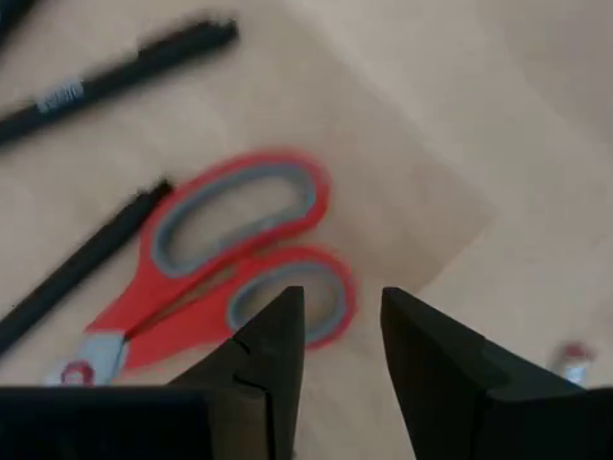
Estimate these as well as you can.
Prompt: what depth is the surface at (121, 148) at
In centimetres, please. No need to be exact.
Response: 16 cm

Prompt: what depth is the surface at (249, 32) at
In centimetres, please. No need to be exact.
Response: 15 cm

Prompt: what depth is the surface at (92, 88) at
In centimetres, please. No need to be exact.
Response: 15 cm

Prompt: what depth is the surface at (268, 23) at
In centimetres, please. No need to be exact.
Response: 15 cm

